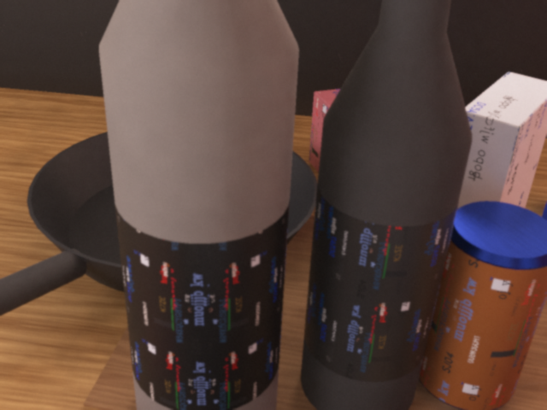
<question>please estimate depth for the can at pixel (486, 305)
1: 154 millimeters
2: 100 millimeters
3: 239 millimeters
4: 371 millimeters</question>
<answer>4: 371 millimeters</answer>
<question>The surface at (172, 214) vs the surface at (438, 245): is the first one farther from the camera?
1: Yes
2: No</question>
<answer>2: No</answer>
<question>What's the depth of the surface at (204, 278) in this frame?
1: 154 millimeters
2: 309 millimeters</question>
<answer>2: 309 millimeters</answer>
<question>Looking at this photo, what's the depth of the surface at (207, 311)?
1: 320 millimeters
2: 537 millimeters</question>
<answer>1: 320 millimeters</answer>
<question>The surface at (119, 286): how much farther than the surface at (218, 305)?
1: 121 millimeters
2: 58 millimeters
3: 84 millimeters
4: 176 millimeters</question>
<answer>4: 176 millimeters</answer>
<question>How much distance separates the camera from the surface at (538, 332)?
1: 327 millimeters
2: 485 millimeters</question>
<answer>2: 485 millimeters</answer>
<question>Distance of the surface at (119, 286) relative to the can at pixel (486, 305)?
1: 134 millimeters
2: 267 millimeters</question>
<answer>2: 267 millimeters</answer>
